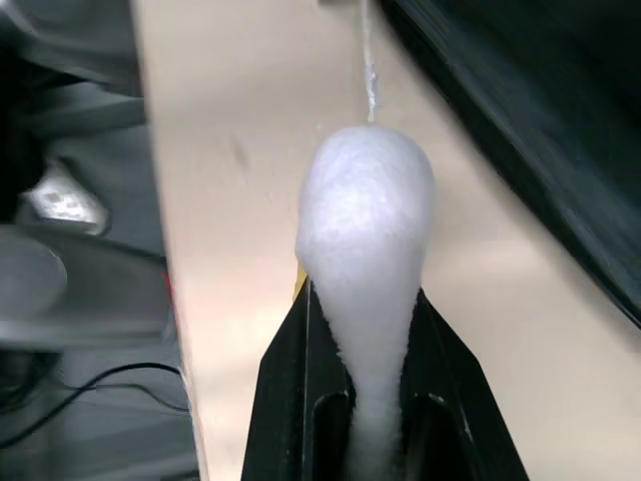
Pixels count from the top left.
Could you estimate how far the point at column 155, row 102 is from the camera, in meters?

about 0.197 meters

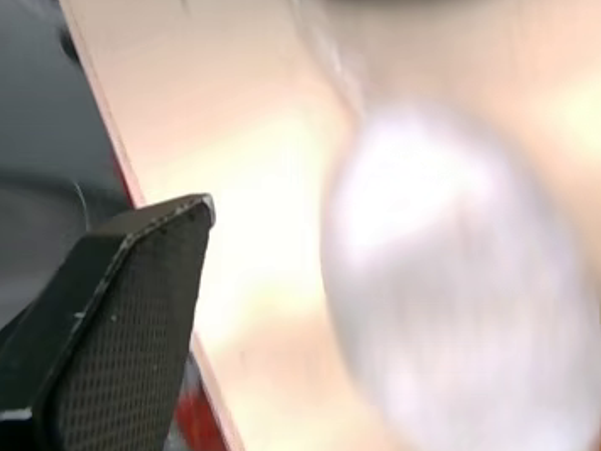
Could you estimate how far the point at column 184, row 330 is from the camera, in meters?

about 0.093 meters

